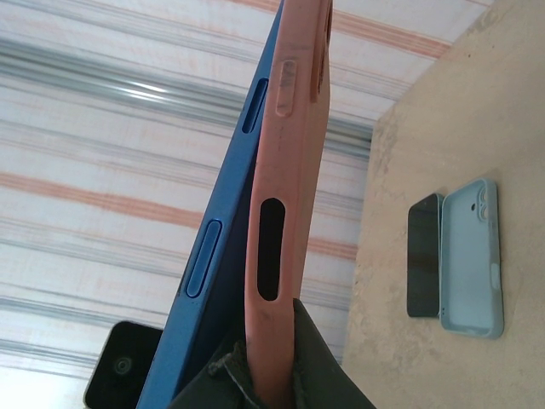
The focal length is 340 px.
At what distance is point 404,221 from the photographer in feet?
1.619

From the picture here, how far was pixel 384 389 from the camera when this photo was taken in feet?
1.464

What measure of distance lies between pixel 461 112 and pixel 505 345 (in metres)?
0.266

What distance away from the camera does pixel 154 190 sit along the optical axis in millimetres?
698

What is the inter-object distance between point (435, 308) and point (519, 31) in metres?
0.297

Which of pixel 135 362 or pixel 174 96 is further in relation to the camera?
pixel 174 96

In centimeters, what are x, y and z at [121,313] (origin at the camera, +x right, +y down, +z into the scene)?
(-28.9, 21.6, 64.6)

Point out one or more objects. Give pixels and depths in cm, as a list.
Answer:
- light blue case (471,256): 33.2 cm
- pink case (285,213): 7.1 cm

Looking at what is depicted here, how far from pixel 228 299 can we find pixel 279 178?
3.6 centimetres

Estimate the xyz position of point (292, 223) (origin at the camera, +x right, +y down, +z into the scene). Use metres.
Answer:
(0.005, 0.004, 0.070)

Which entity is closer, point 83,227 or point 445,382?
point 445,382

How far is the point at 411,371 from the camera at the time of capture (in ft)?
1.294

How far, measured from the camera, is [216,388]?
0.197 feet

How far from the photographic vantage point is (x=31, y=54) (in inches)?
27.11

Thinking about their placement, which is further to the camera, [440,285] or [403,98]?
[403,98]

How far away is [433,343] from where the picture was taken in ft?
1.202

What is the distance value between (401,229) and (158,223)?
0.464 m

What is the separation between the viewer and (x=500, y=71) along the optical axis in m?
0.354
